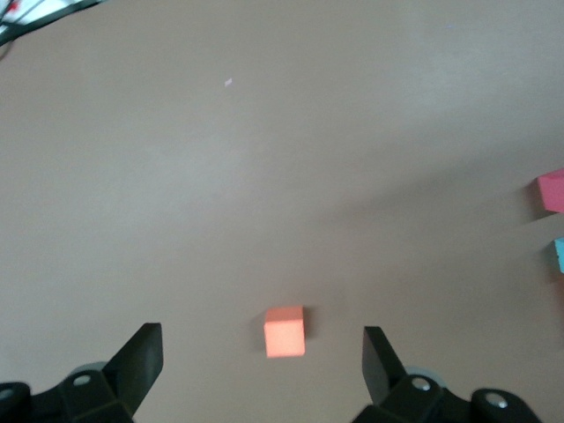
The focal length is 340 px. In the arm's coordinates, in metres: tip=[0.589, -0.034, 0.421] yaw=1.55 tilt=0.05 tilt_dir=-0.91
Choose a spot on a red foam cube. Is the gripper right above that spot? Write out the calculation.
Red foam cube: at (285, 337)
Going straight down, the gripper lands at: (288, 221)
Offset right in the picture ≈ -0.008 m
Offset up in the picture ≈ -0.183 m
Picture right, in the arm's axes = (cos(yaw), sin(yaw)) = (cos(1.55), sin(1.55)) = (0.021, 1.000)
Picture up, in the arm's axes = (-sin(yaw), cos(yaw)) = (-1.000, 0.021)
Move = offset right × picture right + offset up × picture up = -0.008 × (0.021, 1.000) + (-0.183) × (-1.000, 0.021) = (0.183, -0.012) m
Goal = tip + move = (0.589, -0.034) + (0.183, -0.012) = (0.772, -0.046) m
Distance to move = √(0.183² + (-0.012)²) = 0.183 m
Lined up (within 0.02 m)? 0.183 ≥ 0.02, so no
